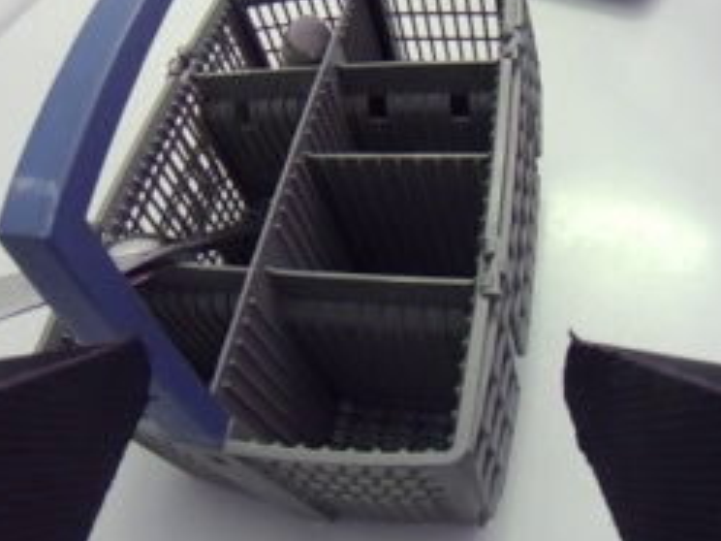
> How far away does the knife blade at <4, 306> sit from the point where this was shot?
~6.9 inches
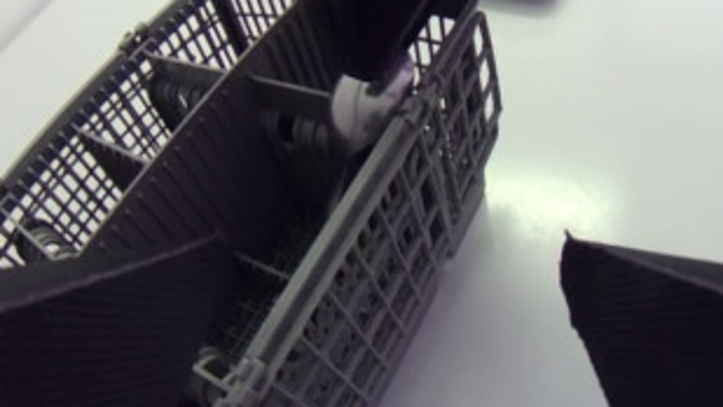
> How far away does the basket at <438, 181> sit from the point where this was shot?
~7.6 inches
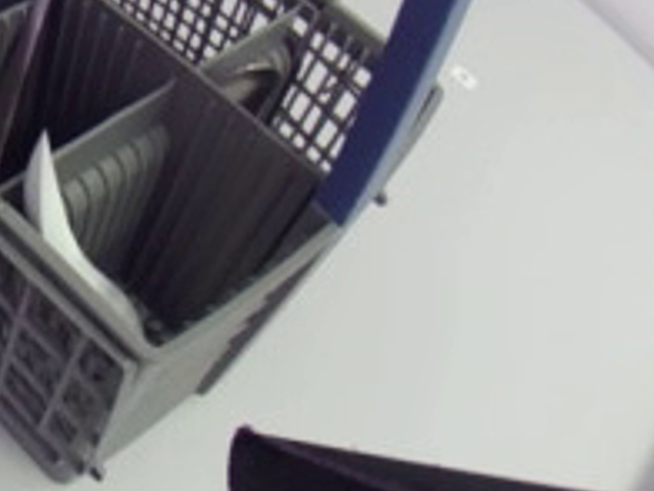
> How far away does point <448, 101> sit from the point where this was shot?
~18.4 inches
